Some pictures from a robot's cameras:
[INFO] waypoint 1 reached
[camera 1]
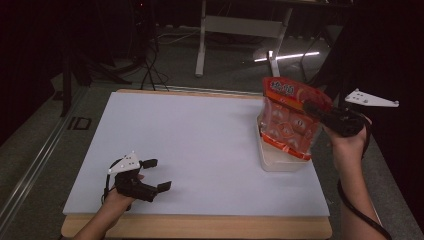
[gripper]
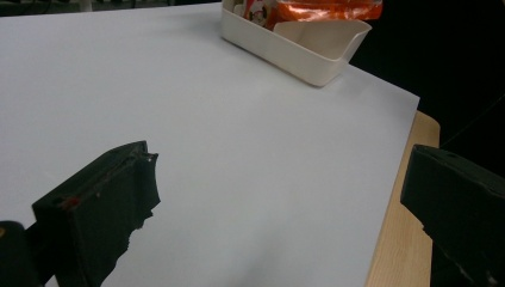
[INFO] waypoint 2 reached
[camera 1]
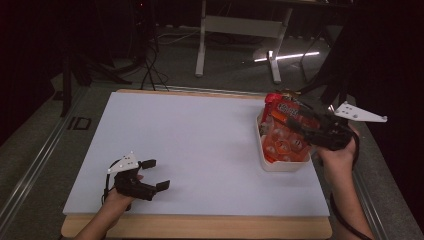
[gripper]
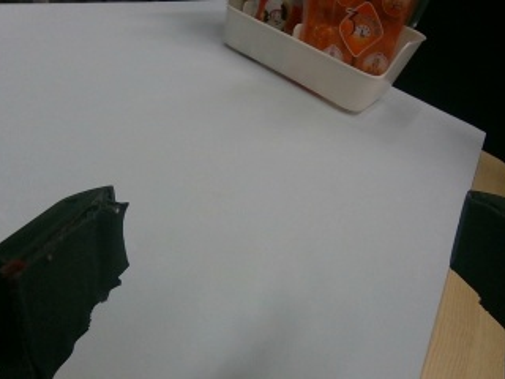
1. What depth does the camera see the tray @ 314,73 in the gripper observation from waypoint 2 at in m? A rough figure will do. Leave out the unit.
0.40
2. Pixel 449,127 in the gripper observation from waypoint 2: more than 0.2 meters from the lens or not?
yes
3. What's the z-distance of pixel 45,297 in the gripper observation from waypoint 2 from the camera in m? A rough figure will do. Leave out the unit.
0.06
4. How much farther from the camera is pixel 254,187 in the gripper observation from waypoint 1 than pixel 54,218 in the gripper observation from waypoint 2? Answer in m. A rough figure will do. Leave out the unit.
0.16
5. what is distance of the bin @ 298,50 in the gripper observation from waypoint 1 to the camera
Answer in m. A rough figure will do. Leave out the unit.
0.39
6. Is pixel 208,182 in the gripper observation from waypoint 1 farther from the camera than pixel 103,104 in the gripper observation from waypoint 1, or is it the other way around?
pixel 103,104 in the gripper observation from waypoint 1
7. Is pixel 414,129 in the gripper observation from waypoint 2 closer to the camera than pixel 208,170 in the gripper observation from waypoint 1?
no
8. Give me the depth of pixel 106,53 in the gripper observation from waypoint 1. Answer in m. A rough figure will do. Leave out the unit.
0.33
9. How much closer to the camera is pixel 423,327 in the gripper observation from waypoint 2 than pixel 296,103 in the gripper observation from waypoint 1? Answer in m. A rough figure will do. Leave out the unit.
0.16
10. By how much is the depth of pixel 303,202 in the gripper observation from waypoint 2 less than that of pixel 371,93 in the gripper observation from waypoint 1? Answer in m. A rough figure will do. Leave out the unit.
0.20
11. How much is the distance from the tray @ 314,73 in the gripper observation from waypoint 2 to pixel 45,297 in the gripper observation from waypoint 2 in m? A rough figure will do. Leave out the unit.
0.39
